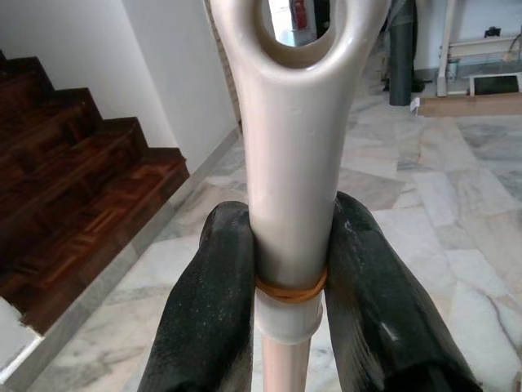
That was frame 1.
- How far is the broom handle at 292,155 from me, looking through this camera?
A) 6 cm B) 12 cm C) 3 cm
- A
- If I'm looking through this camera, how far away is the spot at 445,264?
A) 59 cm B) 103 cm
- B
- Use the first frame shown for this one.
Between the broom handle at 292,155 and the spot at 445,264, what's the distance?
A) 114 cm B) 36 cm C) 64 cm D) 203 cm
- A
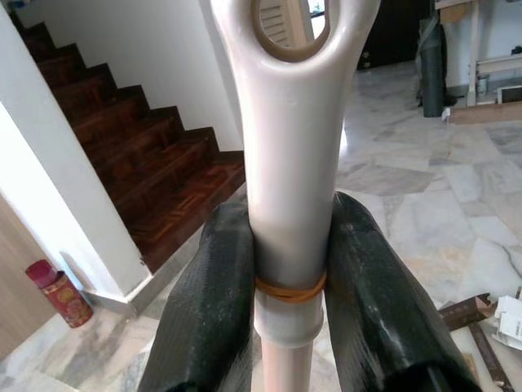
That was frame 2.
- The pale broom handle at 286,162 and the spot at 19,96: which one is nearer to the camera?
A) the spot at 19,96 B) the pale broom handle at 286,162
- B
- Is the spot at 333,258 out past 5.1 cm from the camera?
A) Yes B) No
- A
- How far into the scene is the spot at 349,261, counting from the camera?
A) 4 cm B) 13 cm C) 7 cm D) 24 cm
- C
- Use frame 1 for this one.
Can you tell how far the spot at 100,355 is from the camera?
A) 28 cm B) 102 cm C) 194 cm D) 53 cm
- B
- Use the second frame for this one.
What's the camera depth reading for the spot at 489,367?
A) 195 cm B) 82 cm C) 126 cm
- B
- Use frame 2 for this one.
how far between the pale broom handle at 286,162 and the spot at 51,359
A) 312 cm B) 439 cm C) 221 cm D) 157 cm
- D
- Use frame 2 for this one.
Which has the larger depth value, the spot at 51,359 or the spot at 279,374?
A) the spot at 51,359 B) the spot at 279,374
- A
